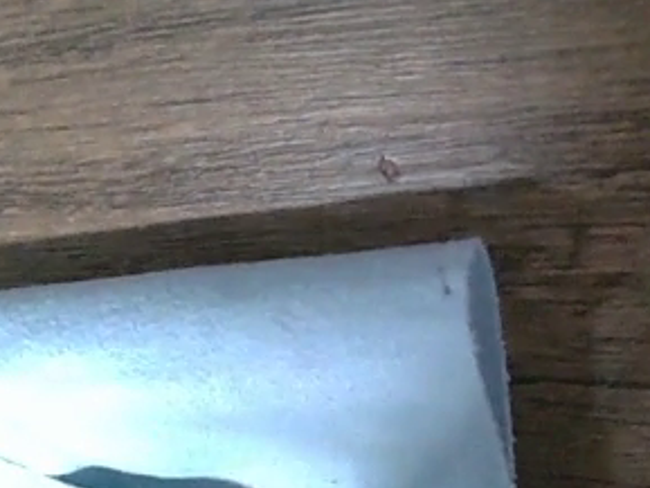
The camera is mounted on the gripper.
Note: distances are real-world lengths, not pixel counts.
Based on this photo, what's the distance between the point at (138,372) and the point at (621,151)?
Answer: The distance from the point at (138,372) to the point at (621,151) is 51 mm.
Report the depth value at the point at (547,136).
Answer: The z-distance from the camera to the point at (547,136) is 70 mm.
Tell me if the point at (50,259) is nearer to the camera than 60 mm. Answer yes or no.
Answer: No
